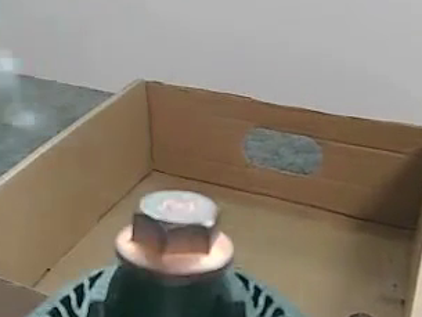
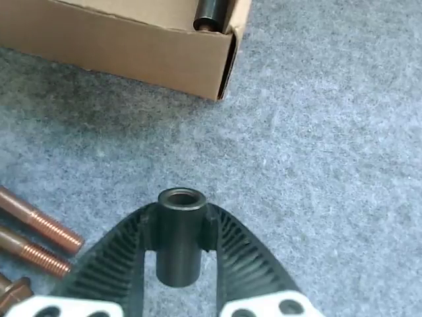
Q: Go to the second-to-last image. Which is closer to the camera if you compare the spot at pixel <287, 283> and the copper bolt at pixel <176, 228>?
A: The closer one is the copper bolt at pixel <176, 228>.
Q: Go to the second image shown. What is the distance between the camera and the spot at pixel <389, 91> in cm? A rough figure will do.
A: 19 cm from the camera.
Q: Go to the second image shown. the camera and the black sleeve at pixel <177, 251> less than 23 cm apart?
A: Yes
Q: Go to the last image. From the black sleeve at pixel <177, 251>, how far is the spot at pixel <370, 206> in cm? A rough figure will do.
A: Roughly 12 cm in a straight line.
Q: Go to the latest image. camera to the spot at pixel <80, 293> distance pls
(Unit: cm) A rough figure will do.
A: 8 cm or so.
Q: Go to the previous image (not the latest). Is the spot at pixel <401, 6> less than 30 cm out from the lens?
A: No
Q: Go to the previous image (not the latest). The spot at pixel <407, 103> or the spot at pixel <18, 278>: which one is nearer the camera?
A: It's the spot at pixel <18, 278>.
